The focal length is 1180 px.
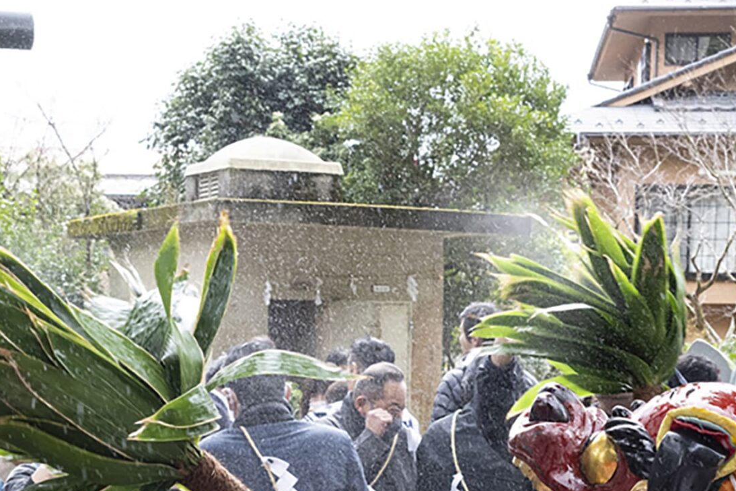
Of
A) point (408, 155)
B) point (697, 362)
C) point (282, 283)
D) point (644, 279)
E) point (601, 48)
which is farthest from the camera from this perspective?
point (601, 48)

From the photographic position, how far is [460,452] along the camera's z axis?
5400mm

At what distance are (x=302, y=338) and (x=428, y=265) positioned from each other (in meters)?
1.50

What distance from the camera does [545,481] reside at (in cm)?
239

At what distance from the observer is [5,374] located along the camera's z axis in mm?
1943

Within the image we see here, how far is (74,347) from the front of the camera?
198 cm

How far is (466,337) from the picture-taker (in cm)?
638

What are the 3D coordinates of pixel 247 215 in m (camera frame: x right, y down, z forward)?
(-1.10, -0.27, 10.74)

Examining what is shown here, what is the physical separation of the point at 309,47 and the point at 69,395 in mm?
15788

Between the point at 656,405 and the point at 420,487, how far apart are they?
342cm

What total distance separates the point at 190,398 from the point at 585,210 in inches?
51.0

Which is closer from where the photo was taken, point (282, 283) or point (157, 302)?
point (157, 302)

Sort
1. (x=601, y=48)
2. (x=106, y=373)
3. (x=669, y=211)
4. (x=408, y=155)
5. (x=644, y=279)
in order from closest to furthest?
(x=106, y=373) → (x=644, y=279) → (x=408, y=155) → (x=669, y=211) → (x=601, y=48)

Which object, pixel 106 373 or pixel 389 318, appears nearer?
pixel 106 373

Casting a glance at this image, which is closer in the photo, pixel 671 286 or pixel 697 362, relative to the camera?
pixel 671 286

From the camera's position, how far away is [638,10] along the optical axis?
24052mm

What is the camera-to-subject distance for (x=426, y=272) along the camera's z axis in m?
12.2

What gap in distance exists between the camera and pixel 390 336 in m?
12.0

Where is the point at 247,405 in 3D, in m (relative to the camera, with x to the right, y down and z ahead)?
(-0.51, 0.68, 4.98)

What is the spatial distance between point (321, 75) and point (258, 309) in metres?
6.96

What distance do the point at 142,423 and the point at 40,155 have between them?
18798 mm

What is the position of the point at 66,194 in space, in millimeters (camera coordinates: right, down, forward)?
(-4929, -858, 19085)

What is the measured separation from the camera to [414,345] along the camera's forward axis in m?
12.0
